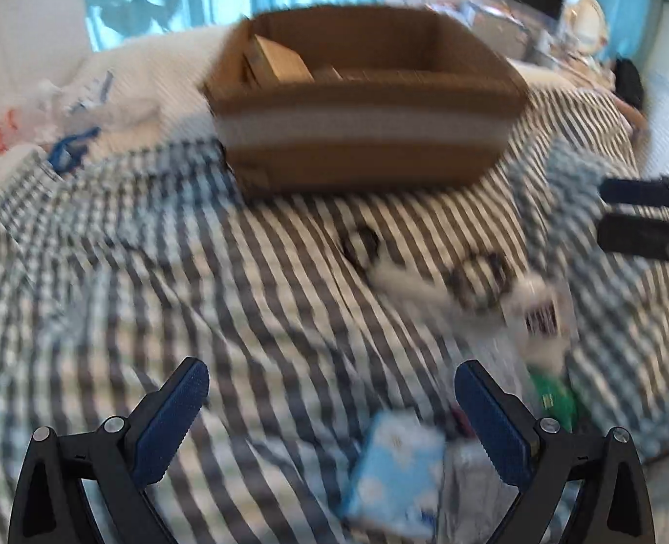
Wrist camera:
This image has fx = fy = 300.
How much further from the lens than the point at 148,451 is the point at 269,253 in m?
Approx. 0.158 metres

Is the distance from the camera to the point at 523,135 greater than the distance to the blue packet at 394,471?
Yes

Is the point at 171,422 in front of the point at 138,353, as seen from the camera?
Yes

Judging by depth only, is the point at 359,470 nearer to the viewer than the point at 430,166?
Yes

